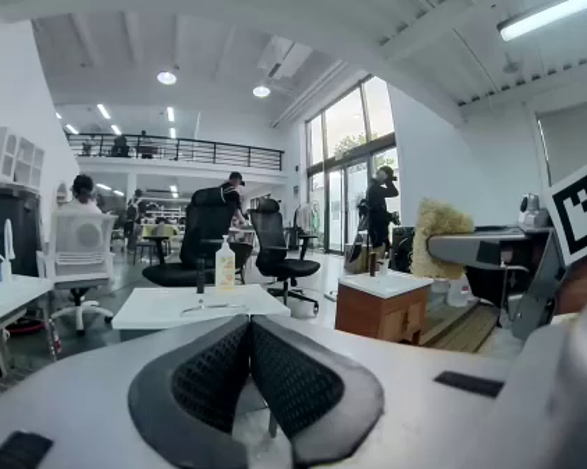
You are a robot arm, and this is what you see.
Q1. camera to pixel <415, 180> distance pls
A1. Close to 354.9 cm.

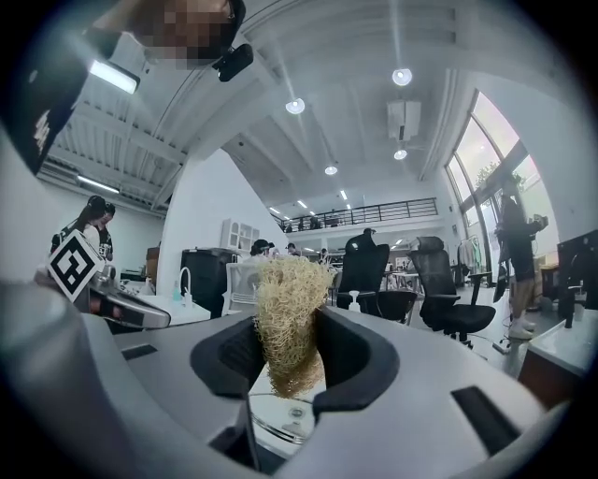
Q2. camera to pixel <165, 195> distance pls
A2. Close to 255.2 cm.

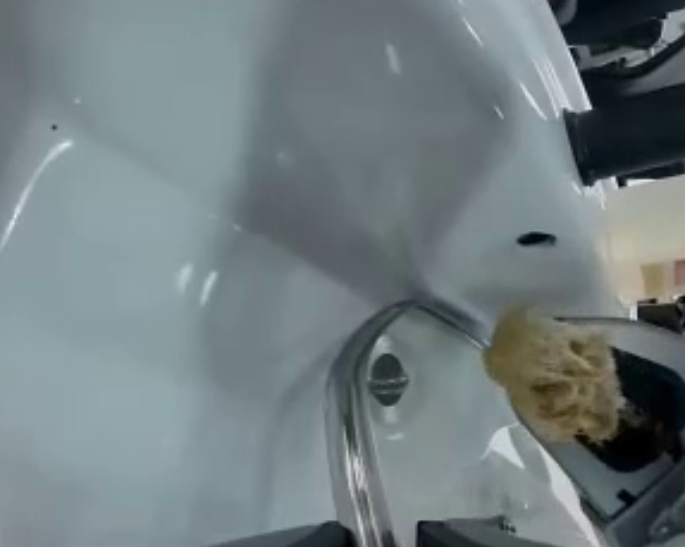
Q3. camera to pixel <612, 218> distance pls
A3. Close to 21.9 cm.

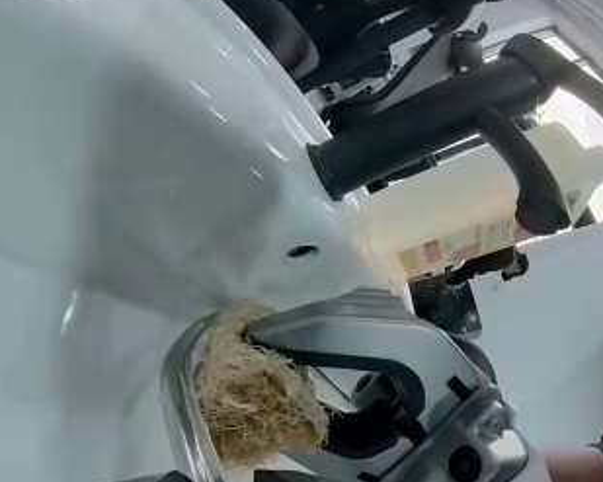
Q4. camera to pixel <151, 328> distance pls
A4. Close to 15.7 cm.

